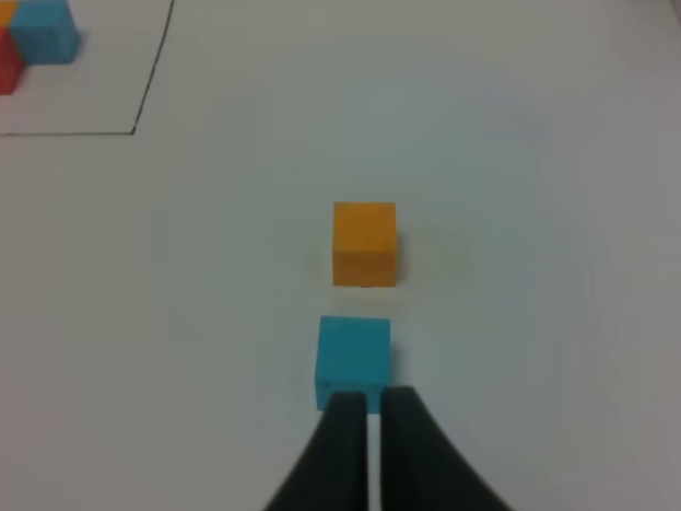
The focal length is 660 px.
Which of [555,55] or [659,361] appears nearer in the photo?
[659,361]

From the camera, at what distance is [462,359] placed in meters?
0.408

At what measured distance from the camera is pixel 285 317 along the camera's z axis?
0.428 meters

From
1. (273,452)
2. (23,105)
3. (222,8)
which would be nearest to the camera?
(273,452)

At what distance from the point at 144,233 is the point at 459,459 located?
0.414 meters

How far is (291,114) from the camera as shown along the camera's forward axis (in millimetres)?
548

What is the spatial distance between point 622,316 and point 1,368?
38.5cm

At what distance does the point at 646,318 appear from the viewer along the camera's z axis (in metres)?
0.425

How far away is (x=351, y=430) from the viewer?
0.099 metres

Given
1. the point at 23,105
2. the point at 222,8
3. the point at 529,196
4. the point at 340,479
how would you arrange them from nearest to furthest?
the point at 340,479 → the point at 529,196 → the point at 23,105 → the point at 222,8

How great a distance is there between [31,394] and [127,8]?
1.322ft

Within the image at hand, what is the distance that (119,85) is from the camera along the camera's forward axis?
1.870 ft

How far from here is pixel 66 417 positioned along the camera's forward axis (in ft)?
1.266

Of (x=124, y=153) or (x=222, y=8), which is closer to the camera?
(x=124, y=153)

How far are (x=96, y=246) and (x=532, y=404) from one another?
0.304 meters

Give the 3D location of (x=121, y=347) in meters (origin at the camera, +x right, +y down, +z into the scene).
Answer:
(-0.135, 0.057, 0.415)

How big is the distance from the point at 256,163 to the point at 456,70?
20.1 centimetres

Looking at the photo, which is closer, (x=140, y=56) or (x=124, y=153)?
(x=124, y=153)

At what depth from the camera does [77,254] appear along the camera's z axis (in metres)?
0.460

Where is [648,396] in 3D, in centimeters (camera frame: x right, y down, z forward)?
(18.0, 8.3, 39.2)

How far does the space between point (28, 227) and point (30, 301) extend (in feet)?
0.217

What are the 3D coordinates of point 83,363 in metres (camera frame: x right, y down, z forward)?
(-0.155, 0.066, 0.408)

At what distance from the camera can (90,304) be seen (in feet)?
1.425
